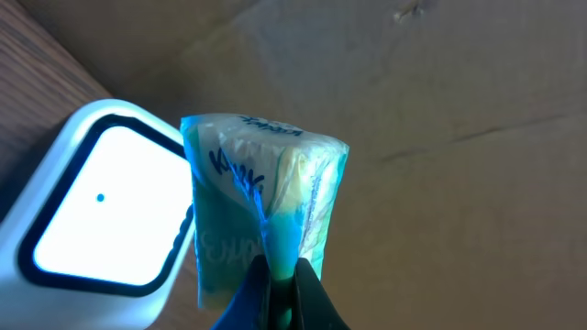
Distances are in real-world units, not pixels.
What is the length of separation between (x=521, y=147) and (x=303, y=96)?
15.4 centimetres

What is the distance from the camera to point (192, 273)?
0.831 feet

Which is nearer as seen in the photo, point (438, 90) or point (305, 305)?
point (305, 305)

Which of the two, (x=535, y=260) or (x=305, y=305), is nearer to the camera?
(x=305, y=305)

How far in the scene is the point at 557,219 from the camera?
233 millimetres

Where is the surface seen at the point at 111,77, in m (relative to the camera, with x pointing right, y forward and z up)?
(-0.149, 0.245, 0.072)

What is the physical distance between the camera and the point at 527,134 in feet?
0.638

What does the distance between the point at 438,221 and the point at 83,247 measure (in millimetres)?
266

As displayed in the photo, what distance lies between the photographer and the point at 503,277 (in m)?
0.295

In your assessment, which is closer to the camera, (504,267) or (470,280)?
(504,267)

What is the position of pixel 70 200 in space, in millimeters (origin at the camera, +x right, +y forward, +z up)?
(-101, 135, -17)

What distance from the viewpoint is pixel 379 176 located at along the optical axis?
25.1 centimetres

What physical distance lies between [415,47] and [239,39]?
0.372 feet

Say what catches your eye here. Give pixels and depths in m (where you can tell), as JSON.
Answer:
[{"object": "barcode scanner", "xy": [96, 215], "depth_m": 0.142}, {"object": "teal packet", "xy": [261, 202]}]

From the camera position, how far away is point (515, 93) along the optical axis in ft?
0.590

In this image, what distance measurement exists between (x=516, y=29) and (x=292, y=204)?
16.4 centimetres

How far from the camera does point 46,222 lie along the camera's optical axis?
128mm

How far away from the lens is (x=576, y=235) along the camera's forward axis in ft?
0.781
